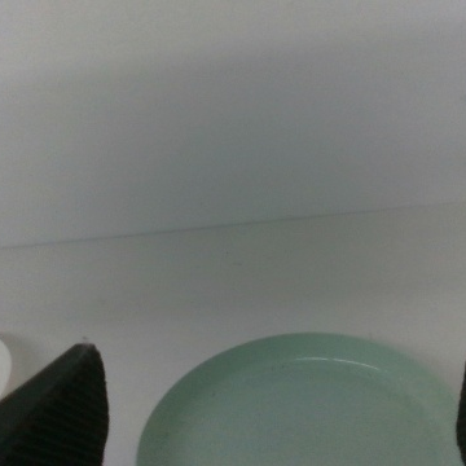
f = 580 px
How much do the fingers need to go left or right to get in line with the green bowl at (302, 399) (mm)?
27 right
Estimate the distance from the camera to the green bowl. Report lengths in mm. Just the number.
379
In the camera on the hand, the green bowl is how much up or down from the gripper center line (mm)?
159 down
